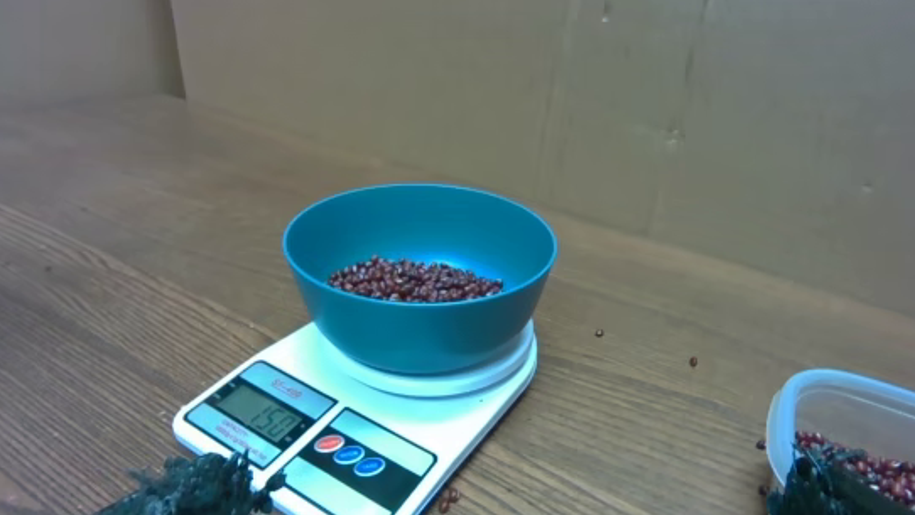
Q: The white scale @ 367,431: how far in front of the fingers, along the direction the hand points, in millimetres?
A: Around 173 mm
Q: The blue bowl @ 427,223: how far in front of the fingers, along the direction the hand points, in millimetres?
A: Around 331 mm
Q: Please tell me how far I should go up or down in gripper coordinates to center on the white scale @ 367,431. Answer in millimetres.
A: Down 133 mm
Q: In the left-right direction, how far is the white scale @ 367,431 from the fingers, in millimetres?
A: Left 86 mm
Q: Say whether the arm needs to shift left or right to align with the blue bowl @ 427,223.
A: Left
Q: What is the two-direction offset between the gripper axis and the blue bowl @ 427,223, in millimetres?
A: Left 72 mm; down 63 mm
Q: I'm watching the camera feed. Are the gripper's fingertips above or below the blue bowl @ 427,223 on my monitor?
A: Below
